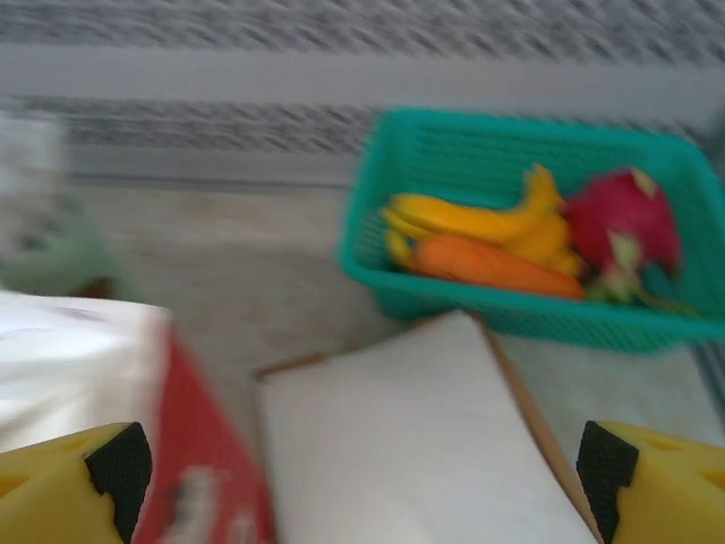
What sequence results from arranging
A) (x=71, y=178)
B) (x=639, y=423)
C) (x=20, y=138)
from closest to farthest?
(x=20, y=138) → (x=639, y=423) → (x=71, y=178)

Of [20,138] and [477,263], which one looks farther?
[477,263]

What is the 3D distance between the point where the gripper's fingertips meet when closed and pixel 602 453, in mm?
47

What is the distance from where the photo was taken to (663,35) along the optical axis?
44.0cm

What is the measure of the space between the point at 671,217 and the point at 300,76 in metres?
0.42

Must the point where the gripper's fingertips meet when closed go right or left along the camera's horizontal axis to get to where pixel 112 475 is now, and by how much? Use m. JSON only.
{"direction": "left", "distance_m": 0.046}

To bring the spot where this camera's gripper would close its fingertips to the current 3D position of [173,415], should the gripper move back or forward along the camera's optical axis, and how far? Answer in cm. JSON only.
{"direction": "forward", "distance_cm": 9.6}

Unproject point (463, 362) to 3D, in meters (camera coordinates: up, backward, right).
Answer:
(-0.073, -0.382, 0.087)

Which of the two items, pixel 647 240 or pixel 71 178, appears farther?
pixel 71 178

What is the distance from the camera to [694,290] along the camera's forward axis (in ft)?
1.34

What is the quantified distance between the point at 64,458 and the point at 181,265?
0.47m

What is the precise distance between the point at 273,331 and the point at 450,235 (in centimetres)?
20.3

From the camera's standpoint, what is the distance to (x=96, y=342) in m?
0.18

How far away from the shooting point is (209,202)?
0.58 metres

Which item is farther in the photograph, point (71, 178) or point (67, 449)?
point (71, 178)

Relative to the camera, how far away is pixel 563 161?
0.52 m

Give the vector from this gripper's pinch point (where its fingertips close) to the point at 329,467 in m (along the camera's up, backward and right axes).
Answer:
(-0.106, -0.237, -0.026)

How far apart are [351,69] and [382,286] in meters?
0.27

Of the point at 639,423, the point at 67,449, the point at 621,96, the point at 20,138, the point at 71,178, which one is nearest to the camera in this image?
the point at 67,449

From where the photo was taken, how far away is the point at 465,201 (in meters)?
0.57

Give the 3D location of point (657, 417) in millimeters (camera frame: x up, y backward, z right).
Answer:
(-127, -399, 267)

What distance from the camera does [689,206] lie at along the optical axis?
1.462 feet

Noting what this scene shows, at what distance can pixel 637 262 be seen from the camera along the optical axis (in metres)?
0.42

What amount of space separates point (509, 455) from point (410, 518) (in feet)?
0.30

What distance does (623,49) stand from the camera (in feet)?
1.49

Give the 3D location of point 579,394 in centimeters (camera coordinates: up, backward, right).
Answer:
(-11.0, -41.3, 20.2)

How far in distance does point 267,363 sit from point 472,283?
0.690 ft
